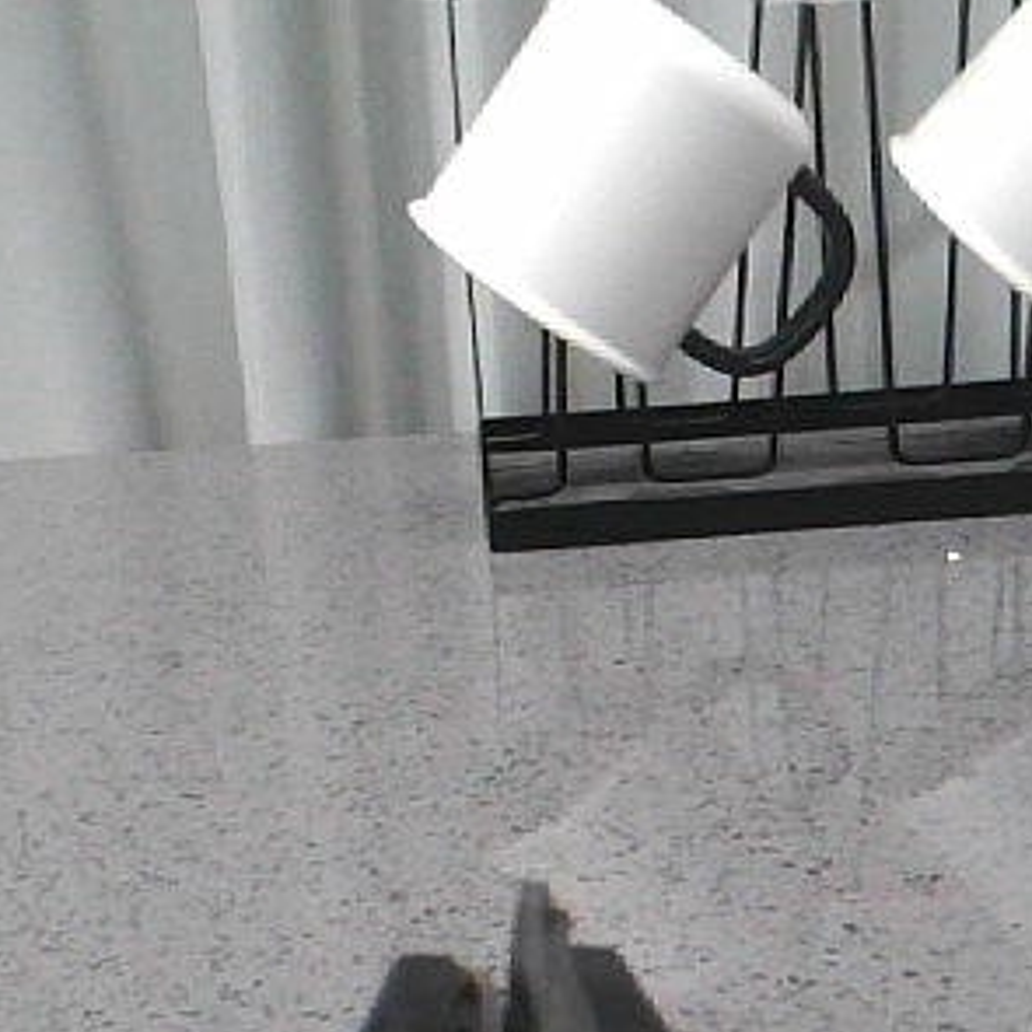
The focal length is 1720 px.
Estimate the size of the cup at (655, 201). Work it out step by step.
True span ~ 12.4 cm
Edge pixels: (492, 91), (825, 316)
Span in pixels = sqrt((825 - 492)**2 + (316 - 91)**2) = 402 px
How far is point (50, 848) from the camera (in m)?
0.38
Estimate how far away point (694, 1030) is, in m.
0.29
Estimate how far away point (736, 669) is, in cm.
44.8
